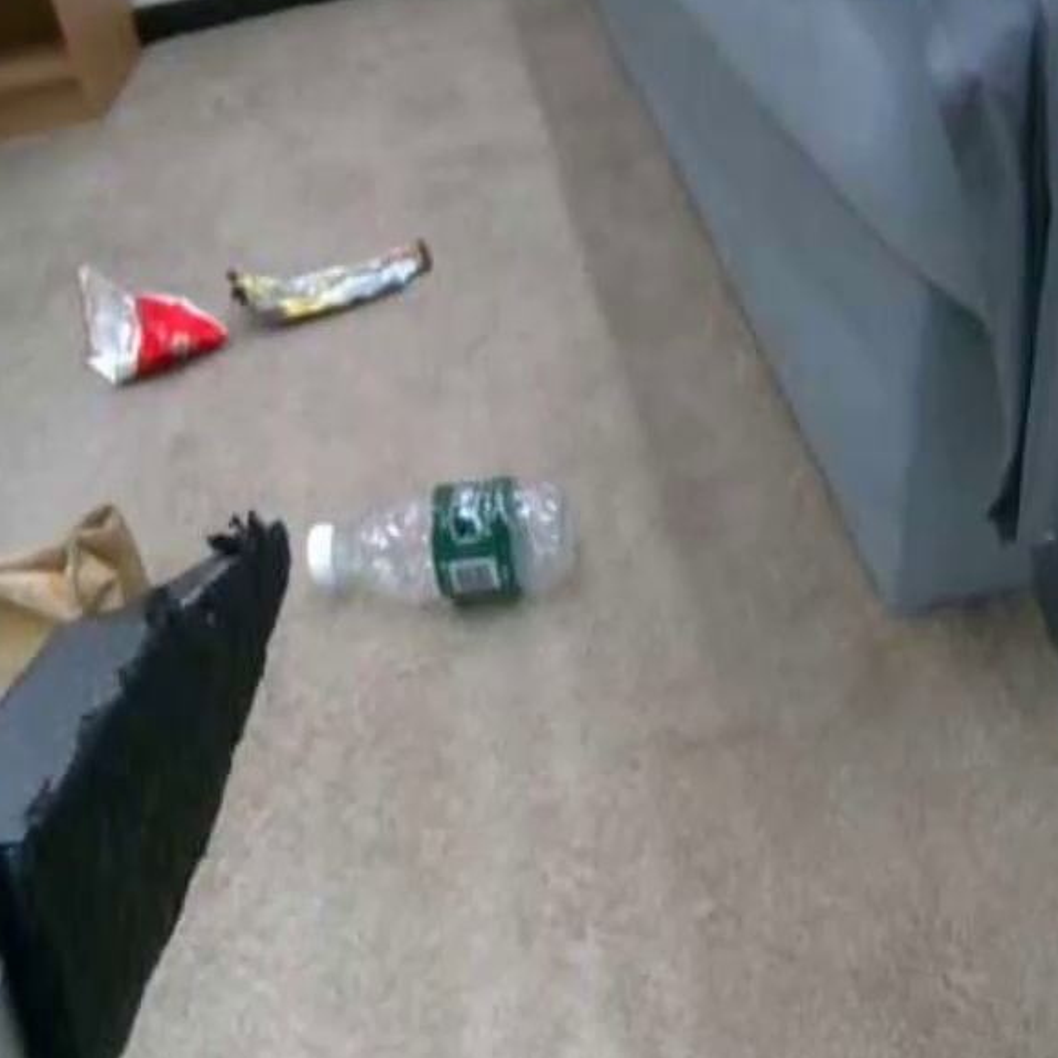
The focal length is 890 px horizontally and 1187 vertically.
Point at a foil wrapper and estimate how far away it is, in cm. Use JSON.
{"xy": [328, 282], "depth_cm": 91.6}
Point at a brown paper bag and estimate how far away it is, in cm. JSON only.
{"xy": [4, 593], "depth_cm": 60.3}
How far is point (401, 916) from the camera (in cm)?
47.0
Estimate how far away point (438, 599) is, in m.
0.617
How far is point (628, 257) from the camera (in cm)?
89.2
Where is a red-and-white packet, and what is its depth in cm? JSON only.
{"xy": [141, 324], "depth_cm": 84.5}
